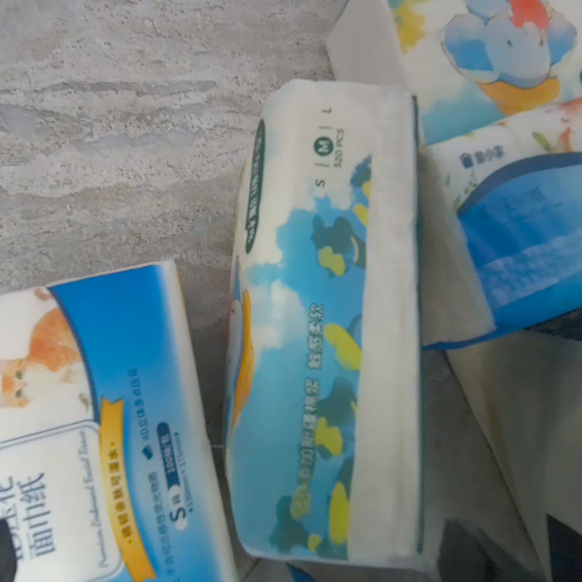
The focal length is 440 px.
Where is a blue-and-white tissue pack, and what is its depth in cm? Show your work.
Pixel: (324, 348)
Endpoints: (318, 83), (324, 559)
Size in pixels = √((324 − 318)² + (559 − 83)²) = 476 px
Real size ≈ 14.5 cm
Depth = focal length × real size ÷ size in pixels = 440 × 14.5 ÷ 476 = 13.4 cm
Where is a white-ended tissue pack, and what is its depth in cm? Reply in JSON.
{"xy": [55, 394], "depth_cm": 14.2}
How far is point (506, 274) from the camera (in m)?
0.150
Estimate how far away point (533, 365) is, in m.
0.189
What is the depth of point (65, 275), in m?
0.215
